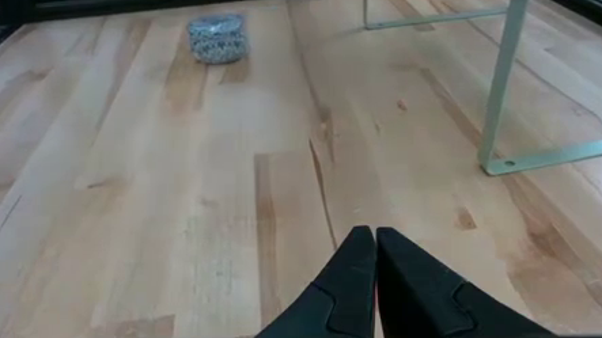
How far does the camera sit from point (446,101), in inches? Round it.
~15 in
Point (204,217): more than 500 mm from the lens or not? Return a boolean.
False
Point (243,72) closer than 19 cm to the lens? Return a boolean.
False
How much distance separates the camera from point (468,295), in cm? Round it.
~7 cm
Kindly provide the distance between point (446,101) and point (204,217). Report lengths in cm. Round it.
~23 cm
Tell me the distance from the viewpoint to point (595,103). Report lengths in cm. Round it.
~35 cm
